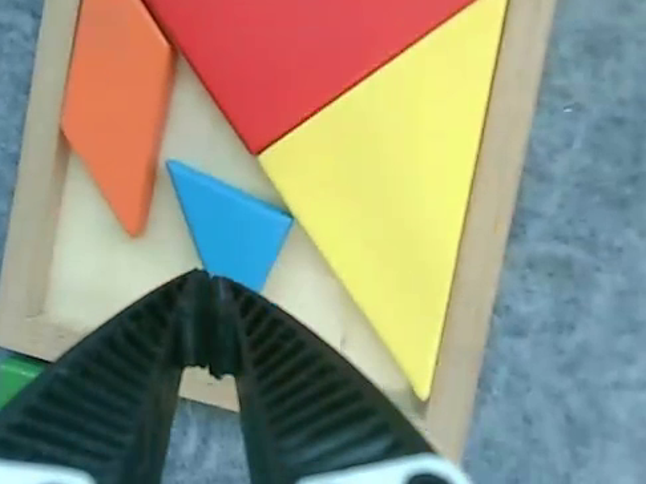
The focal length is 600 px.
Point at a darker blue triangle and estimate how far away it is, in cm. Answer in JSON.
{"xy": [238, 232], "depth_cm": 14.5}
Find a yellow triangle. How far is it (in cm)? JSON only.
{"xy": [374, 174], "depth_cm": 13.6}
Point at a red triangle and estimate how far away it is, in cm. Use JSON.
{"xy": [279, 28], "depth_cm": 14.0}
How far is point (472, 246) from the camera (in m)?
0.13
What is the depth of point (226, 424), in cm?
15.4
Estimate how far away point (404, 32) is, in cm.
13.5
